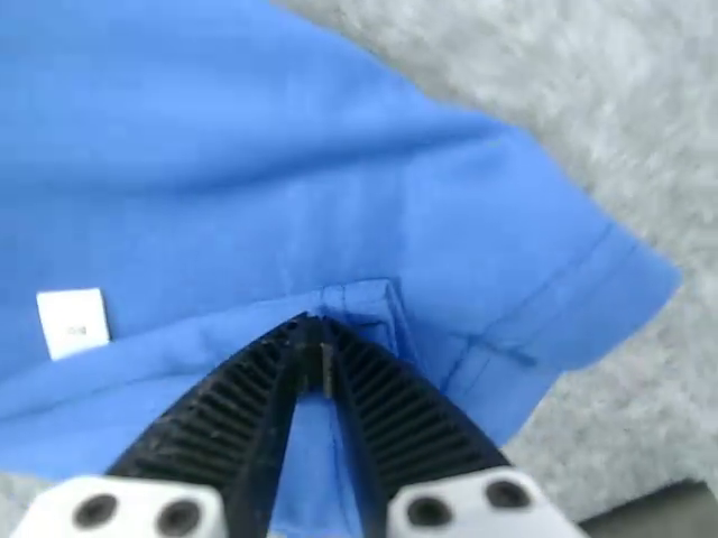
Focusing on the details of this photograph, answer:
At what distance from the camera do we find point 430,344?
144 mm

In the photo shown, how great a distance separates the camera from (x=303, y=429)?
0.147 metres

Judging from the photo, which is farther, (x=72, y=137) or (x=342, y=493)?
(x=342, y=493)

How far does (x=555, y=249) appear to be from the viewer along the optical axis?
130 millimetres

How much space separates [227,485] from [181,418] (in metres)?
0.019

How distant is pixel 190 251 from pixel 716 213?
0.139 m

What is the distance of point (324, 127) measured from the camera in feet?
0.389

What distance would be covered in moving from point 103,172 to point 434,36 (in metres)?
0.085

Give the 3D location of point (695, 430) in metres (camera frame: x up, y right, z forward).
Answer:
(-0.054, 0.110, 0.163)

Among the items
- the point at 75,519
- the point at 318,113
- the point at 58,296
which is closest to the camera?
the point at 75,519

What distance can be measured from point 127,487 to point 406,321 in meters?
0.083

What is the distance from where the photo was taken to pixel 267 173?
0.126 m

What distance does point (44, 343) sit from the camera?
14.2cm

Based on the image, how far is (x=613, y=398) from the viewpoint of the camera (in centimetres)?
15.7

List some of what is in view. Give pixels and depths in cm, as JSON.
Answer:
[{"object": "blue shirt", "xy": [226, 168], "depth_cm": 12.4}]

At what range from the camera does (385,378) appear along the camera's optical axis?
0.107m

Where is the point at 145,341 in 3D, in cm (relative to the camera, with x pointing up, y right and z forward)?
(-2.2, -5.8, 14.3)

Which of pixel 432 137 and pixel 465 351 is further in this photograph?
pixel 465 351
